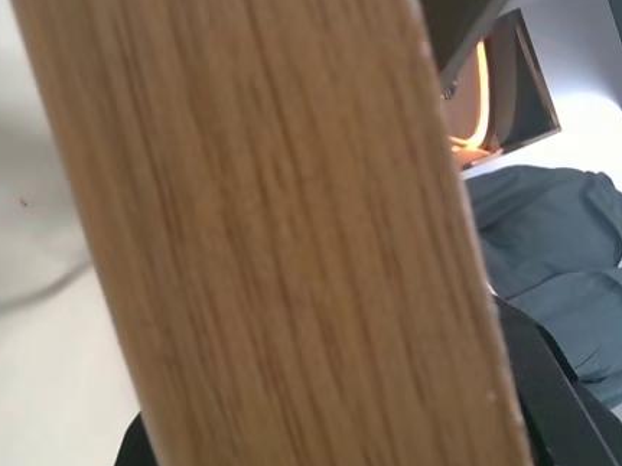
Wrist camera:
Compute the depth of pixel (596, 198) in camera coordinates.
99.6 cm.
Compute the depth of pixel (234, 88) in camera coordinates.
5.6 cm.
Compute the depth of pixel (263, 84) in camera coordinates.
5.6 cm.
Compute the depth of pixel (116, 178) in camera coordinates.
5.7 cm.
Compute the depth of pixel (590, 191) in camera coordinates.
99.9 cm.
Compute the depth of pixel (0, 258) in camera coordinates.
24.3 cm.
